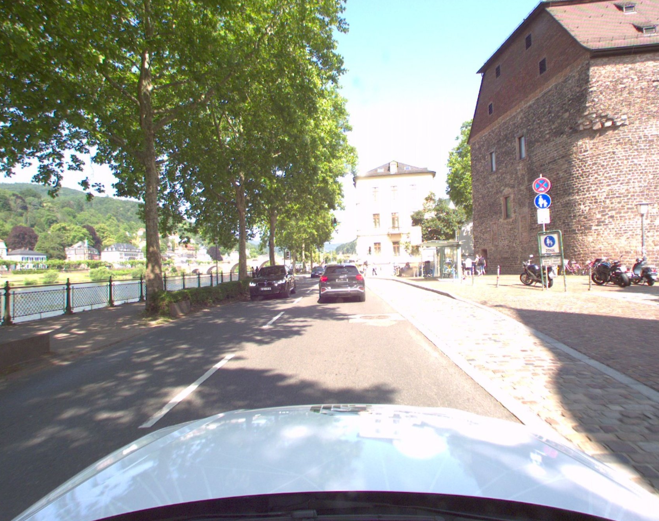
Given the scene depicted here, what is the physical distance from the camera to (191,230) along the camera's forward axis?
28.7 meters

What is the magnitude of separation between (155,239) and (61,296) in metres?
3.81

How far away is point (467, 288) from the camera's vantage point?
15460 millimetres

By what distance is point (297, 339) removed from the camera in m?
7.70

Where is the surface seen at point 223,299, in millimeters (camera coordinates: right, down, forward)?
(-5133, 1851, 18597)

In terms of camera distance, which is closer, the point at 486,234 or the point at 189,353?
the point at 189,353

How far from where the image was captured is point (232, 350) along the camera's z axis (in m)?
7.11

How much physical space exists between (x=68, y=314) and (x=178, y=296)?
3.96 meters

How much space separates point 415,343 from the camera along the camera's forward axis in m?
7.02

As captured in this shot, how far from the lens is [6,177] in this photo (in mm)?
16153

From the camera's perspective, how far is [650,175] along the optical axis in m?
23.4

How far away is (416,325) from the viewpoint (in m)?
8.42

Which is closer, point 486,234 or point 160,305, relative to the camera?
point 160,305

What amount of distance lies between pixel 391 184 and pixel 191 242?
1347 inches

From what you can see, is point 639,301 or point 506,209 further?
point 506,209

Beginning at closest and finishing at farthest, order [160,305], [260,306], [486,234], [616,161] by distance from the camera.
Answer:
[160,305] < [260,306] < [616,161] < [486,234]

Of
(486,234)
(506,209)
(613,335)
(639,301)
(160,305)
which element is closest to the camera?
(613,335)

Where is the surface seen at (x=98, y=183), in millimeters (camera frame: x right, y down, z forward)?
(-10425, -3424, 17352)

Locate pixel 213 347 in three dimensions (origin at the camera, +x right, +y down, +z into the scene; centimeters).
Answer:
(-227, 168, 750)

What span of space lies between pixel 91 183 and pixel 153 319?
336 inches

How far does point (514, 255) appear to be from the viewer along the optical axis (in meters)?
33.3

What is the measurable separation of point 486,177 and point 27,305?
37.4 m

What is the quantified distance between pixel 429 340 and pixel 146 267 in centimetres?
1078
